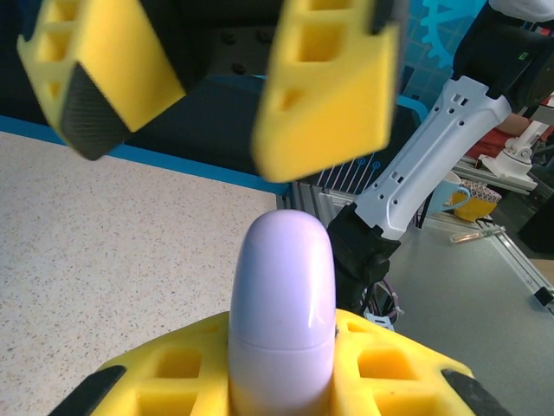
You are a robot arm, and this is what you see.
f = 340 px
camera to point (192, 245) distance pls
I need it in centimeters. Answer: About 51.3 centimetres from the camera.
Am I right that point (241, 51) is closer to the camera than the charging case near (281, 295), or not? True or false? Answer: false
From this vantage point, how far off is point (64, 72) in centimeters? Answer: Depth: 9.3 centimetres.
